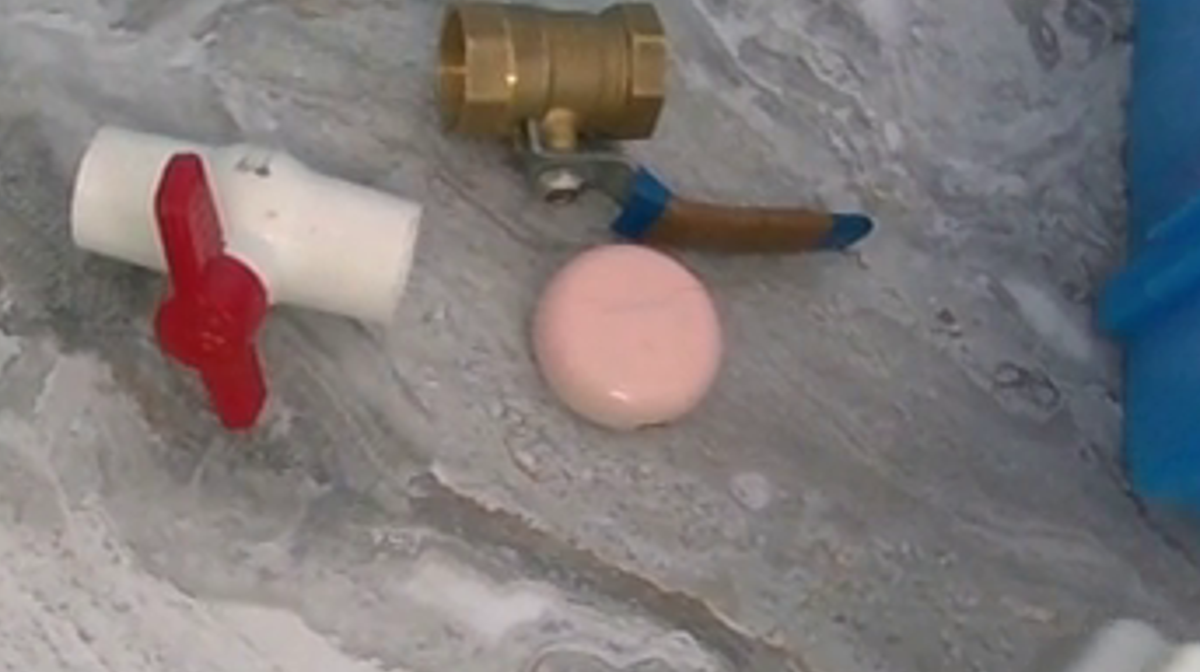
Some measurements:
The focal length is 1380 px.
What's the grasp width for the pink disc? 0.049 m
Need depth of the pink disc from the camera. 0.350 m
